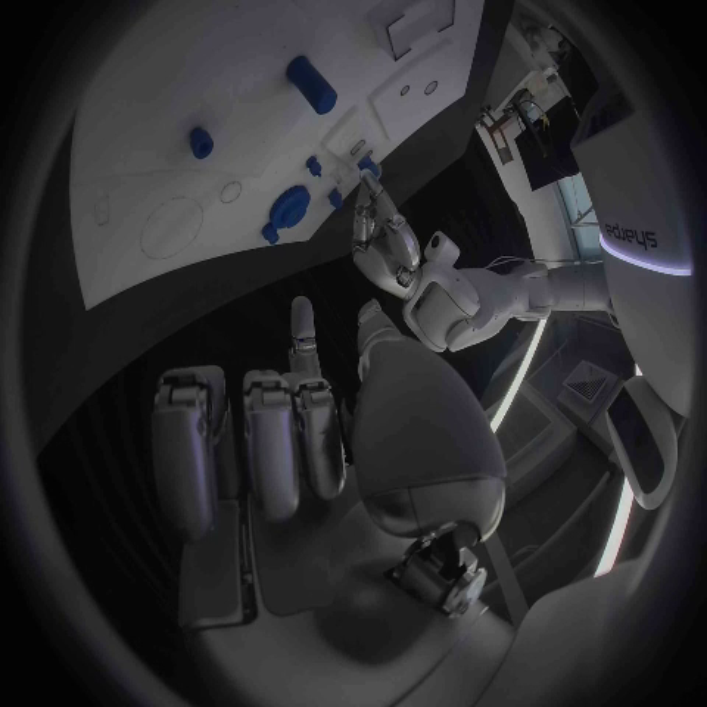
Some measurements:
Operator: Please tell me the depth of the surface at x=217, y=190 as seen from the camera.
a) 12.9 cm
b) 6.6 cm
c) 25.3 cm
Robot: a
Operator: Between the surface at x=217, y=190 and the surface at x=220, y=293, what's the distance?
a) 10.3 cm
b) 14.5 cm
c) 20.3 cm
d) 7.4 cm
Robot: c
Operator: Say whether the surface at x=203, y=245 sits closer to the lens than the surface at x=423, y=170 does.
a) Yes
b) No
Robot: a
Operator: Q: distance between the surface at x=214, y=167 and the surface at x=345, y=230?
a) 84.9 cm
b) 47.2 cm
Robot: b
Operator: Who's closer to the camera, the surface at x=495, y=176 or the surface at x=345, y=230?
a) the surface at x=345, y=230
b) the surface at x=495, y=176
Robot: a
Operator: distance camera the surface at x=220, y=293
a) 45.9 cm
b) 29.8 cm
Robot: b
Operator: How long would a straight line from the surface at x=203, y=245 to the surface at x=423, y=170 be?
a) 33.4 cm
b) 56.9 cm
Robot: b
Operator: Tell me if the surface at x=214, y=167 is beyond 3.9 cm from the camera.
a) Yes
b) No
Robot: a
